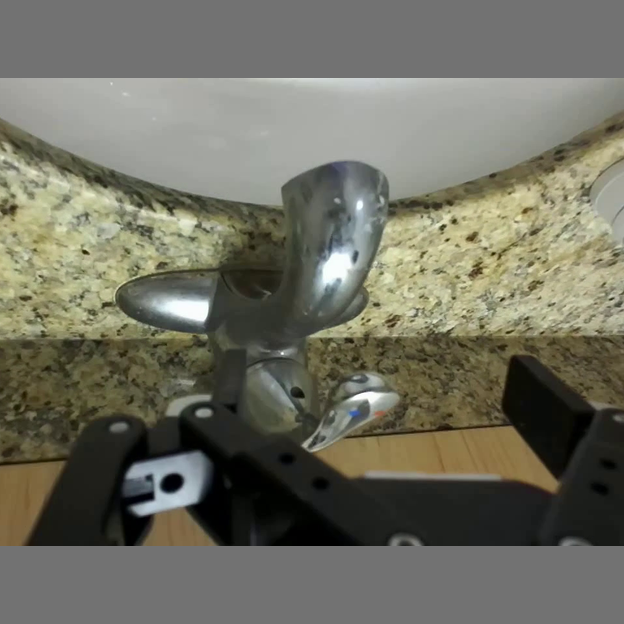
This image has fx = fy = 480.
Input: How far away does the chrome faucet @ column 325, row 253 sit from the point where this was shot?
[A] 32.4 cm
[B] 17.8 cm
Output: B
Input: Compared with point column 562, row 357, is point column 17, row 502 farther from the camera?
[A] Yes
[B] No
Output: B
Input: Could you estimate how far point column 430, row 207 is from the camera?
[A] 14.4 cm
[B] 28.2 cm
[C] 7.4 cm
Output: B
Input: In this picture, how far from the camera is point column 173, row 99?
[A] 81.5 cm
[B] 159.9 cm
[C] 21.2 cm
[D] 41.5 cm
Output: C
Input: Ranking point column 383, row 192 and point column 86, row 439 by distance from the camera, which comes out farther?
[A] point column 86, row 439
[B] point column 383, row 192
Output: B
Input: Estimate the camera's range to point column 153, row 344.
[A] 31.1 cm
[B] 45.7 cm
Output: A
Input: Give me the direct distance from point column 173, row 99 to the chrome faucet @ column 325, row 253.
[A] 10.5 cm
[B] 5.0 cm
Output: A
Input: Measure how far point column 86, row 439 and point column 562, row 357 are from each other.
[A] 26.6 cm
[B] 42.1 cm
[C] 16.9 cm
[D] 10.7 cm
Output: B
